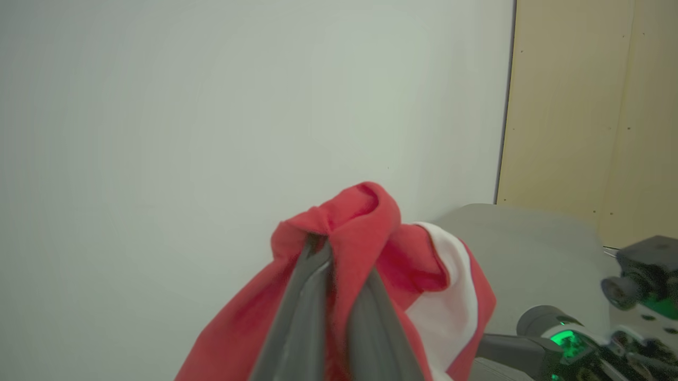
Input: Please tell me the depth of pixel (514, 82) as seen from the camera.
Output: approx. 159 cm
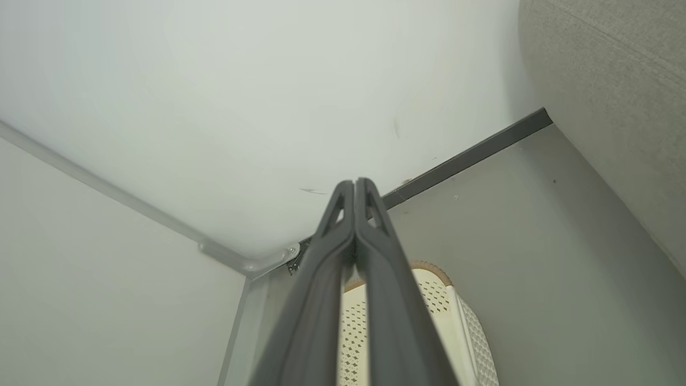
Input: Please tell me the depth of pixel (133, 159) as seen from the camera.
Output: approx. 69 cm
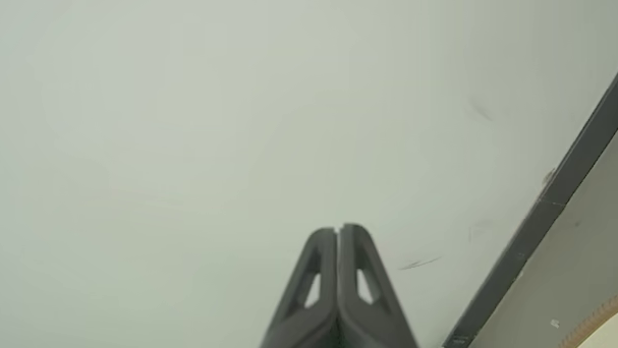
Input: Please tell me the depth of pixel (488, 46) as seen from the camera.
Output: approx. 56 cm
